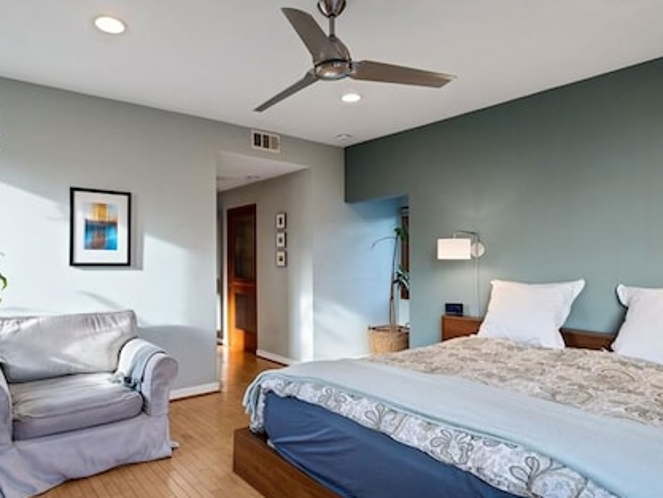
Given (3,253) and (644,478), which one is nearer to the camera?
(644,478)

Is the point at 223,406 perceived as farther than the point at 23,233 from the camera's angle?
Yes

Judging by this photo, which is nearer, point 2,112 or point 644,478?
point 644,478

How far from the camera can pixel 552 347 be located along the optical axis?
341 cm

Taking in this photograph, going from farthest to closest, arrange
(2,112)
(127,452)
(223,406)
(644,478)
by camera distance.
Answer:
(223,406) > (2,112) > (127,452) > (644,478)

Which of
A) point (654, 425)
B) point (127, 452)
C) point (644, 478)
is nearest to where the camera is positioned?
point (644, 478)

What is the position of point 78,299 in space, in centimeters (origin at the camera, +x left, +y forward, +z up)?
(206, 345, -41)

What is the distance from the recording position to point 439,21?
280 cm

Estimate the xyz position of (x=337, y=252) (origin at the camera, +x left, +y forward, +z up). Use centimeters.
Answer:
(-4, 553, -5)

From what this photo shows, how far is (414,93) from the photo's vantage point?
12.9 ft

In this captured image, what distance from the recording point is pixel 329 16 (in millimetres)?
2539

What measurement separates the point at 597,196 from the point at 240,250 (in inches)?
173

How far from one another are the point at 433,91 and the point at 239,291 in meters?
3.96

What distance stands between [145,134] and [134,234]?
0.89 metres

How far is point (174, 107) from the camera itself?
3.99 m

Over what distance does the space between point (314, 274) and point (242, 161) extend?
1.49m

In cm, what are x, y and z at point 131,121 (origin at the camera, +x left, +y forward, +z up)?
(174, 384, 109)

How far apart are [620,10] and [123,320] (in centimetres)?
366

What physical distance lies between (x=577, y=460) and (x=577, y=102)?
10.4ft

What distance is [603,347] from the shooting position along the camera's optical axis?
3.45 m

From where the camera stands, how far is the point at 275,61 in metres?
3.15

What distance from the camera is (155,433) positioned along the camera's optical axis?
2745mm

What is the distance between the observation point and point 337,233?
5538 mm
